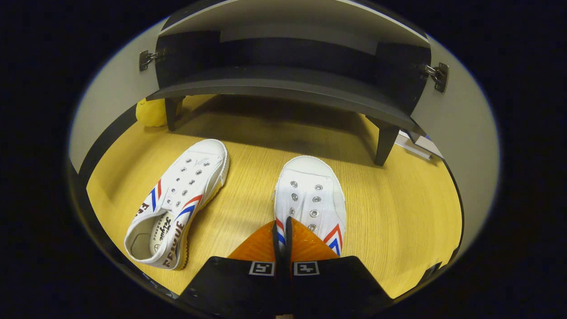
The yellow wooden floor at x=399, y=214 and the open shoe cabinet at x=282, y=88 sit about 26.6 centimetres from each other.
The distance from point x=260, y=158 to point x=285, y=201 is 9.8 centimetres.
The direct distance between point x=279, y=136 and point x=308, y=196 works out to 14.5 centimetres.
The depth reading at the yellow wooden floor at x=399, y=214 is 15.9 centimetres.
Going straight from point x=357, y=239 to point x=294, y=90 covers 21.4 centimetres.
